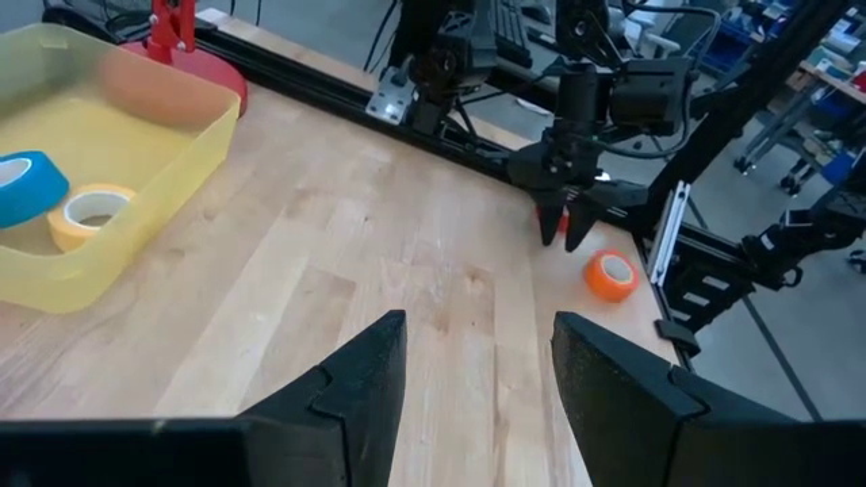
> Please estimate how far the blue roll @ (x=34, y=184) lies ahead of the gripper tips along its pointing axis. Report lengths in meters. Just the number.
0.204
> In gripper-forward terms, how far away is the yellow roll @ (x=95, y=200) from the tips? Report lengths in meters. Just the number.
0.229
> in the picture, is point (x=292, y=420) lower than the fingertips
yes
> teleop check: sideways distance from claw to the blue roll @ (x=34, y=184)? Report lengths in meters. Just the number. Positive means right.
-0.293
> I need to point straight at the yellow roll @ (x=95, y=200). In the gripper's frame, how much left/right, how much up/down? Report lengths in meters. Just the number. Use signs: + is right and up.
(-0.274, -0.024)
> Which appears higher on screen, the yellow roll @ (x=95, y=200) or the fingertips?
the yellow roll @ (x=95, y=200)
